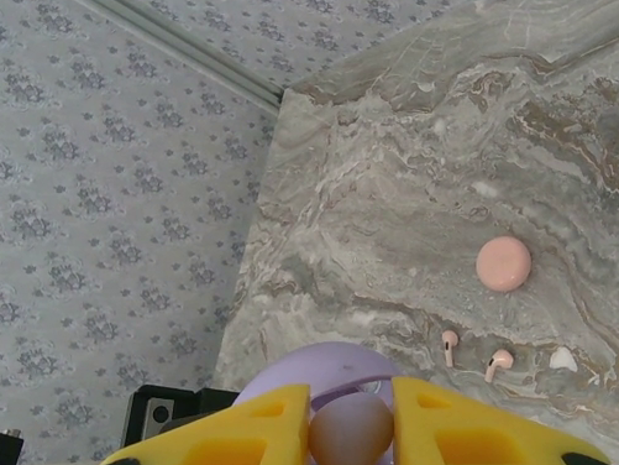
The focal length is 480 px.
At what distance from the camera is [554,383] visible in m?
0.365

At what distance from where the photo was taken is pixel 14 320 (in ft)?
2.156

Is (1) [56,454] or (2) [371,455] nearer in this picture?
(2) [371,455]

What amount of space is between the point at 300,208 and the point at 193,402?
530 mm

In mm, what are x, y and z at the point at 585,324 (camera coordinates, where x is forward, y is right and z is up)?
(360, 214, -72)

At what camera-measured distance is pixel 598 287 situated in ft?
1.180

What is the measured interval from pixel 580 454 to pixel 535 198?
0.407 metres

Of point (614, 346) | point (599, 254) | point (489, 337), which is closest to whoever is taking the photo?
point (614, 346)

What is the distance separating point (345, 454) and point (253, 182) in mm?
834

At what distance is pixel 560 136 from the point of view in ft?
1.389

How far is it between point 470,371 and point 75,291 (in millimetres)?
551

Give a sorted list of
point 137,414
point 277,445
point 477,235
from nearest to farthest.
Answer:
point 277,445, point 137,414, point 477,235

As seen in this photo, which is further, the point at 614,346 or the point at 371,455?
the point at 614,346

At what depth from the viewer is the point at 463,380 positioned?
0.426 meters

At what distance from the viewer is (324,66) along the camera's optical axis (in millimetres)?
811

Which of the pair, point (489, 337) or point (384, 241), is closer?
point (489, 337)

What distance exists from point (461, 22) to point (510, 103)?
158 millimetres

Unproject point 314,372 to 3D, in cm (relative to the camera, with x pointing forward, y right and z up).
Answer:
(10.2, 0.1, -2.9)

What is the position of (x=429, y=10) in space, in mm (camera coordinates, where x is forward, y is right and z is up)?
(630, 161, 299)

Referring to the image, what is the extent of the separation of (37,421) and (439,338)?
0.545 metres

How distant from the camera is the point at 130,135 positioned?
76.8 cm

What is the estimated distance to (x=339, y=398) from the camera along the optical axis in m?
0.094

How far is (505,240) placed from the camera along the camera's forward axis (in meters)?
0.415
